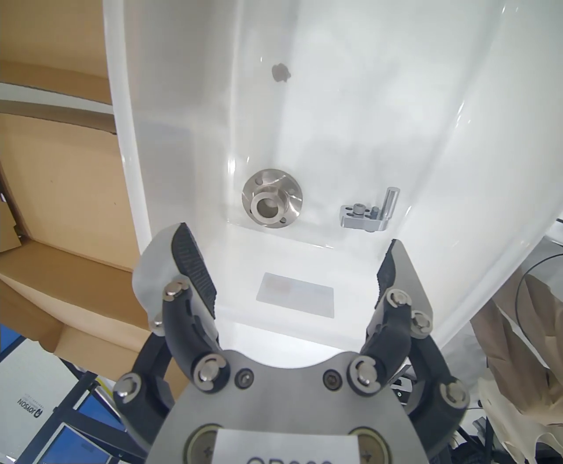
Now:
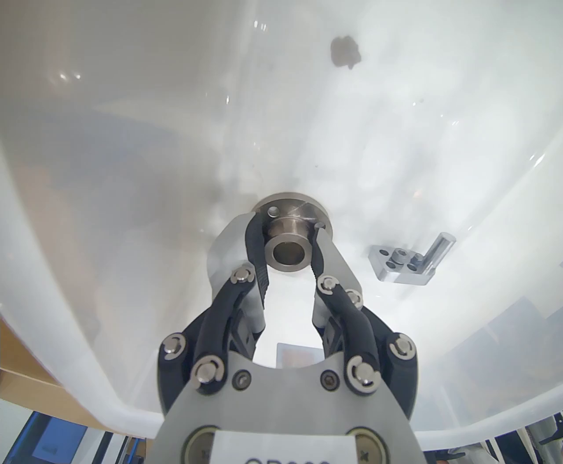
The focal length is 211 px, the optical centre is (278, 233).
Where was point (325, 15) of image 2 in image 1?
[265, 54]
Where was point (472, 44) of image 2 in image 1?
[362, 50]
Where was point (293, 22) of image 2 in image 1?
[249, 60]
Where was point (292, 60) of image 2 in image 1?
[251, 82]
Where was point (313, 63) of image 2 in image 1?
[264, 82]
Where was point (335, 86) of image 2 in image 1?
[278, 93]
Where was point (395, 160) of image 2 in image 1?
[329, 137]
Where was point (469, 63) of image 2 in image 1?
[364, 63]
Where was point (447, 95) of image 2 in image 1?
[354, 87]
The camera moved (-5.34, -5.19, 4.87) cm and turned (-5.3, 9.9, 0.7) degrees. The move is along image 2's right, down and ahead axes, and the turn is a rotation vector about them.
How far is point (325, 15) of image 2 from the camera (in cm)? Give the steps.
In image 1: (265, 54)
Lens distortion: too large to triangulate
Estimated depth ≈ 7.9 cm
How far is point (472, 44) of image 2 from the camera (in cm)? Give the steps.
In image 1: (362, 50)
Lens distortion: too large to triangulate
Estimated depth ≈ 8.0 cm
